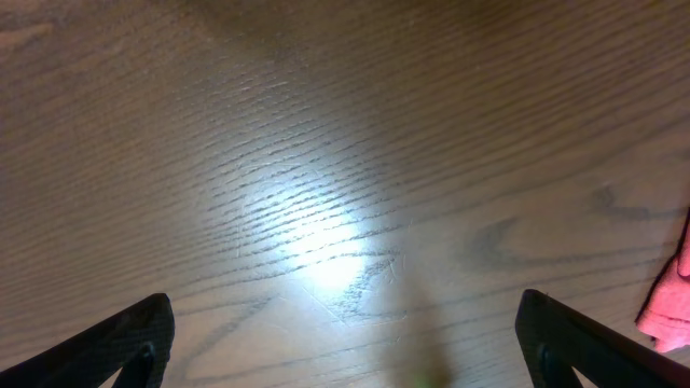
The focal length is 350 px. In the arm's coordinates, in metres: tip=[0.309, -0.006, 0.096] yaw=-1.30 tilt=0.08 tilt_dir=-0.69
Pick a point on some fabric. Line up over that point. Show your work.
Fabric: pixel (664, 318)
Going straight down, the gripper lands at: (330, 183)
Offset right in the picture: about 0.230 m
Offset up in the picture: about -0.102 m
Picture right, in the arm's axes = (cos(yaw), sin(yaw)) = (cos(-1.30), sin(-1.30)) = (0.267, -0.964)
Picture up, in the arm's axes = (-sin(yaw), cos(yaw)) = (0.964, 0.267)
Move = offset right * picture right + offset up * picture up = 0.230 * (0.267, -0.964) + (-0.102) * (0.964, 0.267) = (-0.037, -0.249) m
New position = tip + move = (0.309, -0.006) + (-0.037, -0.249) = (0.272, -0.255) m
Length of the move = sqrt((-0.037)^2 + (-0.249)^2) = 0.252 m
Lined up to begin with (within 0.02 m)? 0.252 >= 0.02, so no
